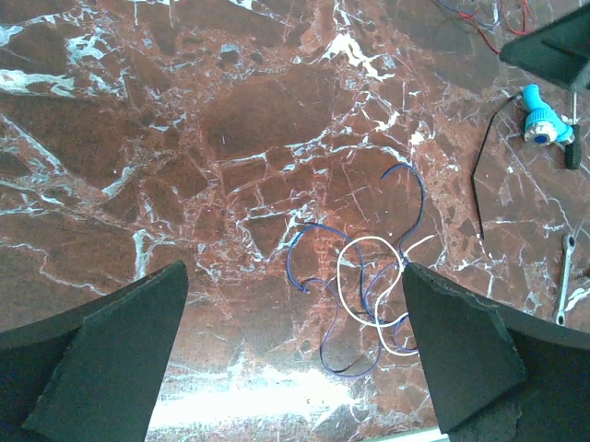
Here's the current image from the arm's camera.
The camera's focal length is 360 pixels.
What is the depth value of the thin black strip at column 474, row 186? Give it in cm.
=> 45
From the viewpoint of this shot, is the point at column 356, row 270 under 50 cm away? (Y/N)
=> Y
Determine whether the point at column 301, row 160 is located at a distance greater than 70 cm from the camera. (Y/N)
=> N
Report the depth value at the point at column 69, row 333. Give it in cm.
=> 7
